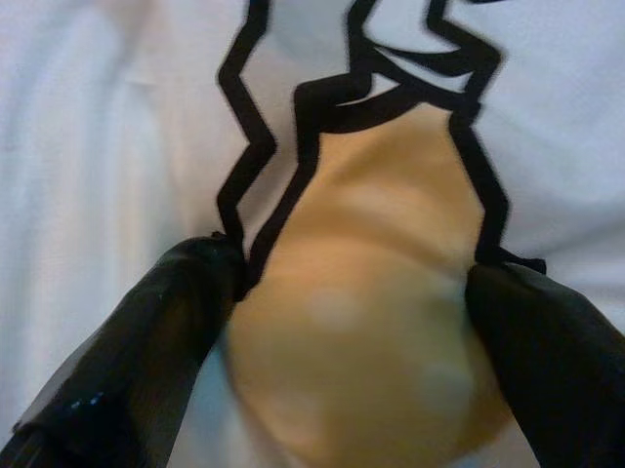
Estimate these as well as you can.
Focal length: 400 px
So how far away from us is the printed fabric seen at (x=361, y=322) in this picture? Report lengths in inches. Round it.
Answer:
3 in
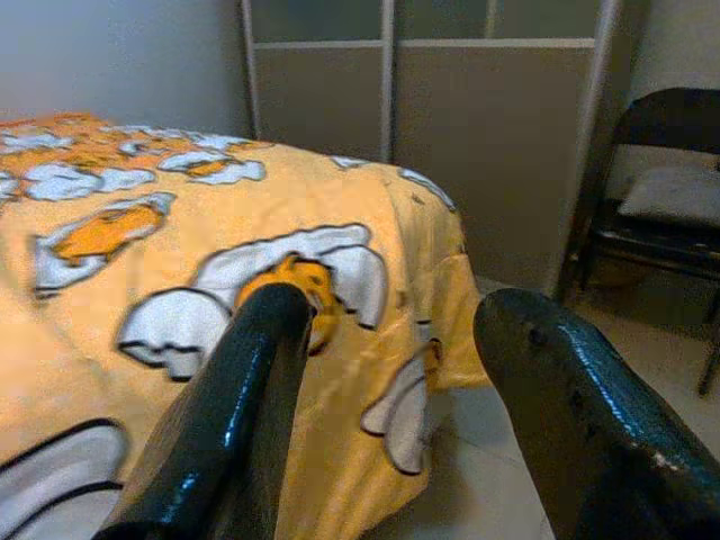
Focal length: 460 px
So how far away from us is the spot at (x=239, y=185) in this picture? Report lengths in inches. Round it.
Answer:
27 in
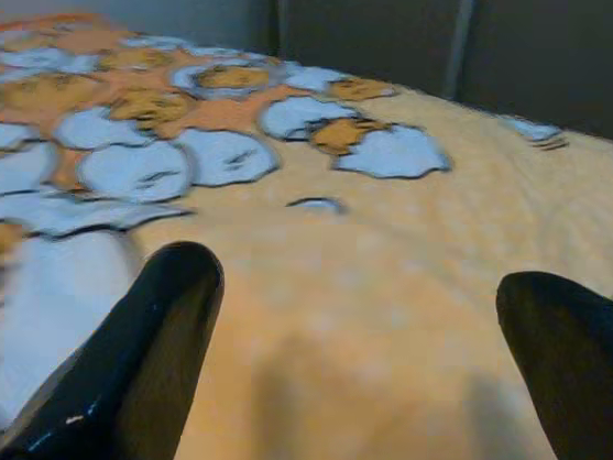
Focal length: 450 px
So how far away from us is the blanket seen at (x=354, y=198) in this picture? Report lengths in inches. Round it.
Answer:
15 in
